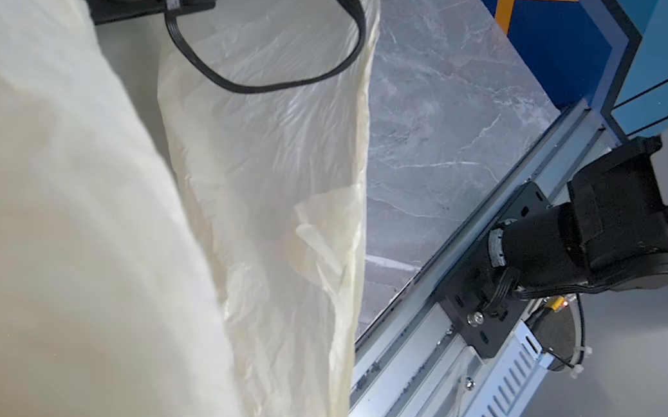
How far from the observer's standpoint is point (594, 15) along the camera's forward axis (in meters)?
0.643

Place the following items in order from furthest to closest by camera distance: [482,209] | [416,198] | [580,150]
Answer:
[580,150] → [482,209] → [416,198]

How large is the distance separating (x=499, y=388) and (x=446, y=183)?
17.7 cm

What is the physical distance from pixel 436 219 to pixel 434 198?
0.020 metres

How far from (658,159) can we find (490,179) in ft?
0.558

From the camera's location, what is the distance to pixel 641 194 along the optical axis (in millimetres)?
346

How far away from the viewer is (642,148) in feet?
1.150

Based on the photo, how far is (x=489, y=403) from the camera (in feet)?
1.275

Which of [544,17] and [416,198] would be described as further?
[544,17]

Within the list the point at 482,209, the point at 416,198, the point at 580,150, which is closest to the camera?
the point at 416,198

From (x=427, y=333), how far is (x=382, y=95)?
213 millimetres

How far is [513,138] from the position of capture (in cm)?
55.6

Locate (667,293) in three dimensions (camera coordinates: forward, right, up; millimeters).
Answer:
(619, 375, -98)

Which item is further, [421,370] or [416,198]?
[416,198]

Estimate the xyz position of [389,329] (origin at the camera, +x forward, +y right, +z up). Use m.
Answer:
(0.356, 0.040, -0.090)

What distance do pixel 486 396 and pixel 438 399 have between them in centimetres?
5.4

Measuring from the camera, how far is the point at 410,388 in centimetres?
34.8

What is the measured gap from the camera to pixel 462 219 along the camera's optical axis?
0.455 metres

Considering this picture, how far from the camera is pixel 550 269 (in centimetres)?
40.3

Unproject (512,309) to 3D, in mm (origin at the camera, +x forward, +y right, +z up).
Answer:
(440, 153, -88)

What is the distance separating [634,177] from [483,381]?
174mm

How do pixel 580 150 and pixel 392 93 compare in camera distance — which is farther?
pixel 580 150

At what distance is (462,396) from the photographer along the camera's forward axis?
0.374 m
